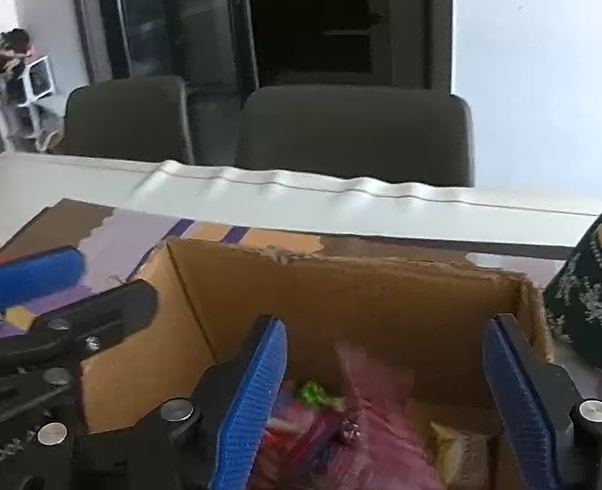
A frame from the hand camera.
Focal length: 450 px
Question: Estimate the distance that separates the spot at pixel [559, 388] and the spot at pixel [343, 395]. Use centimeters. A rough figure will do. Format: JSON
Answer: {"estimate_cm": 27}

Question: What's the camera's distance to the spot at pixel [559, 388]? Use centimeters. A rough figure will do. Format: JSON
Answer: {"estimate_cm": 8}

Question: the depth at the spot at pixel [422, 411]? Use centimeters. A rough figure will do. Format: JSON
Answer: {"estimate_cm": 31}

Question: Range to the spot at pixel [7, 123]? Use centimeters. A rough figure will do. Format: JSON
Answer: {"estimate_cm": 188}

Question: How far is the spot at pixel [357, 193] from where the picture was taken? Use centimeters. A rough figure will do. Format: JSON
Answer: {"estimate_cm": 60}

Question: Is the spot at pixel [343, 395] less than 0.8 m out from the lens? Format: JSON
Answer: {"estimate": true}

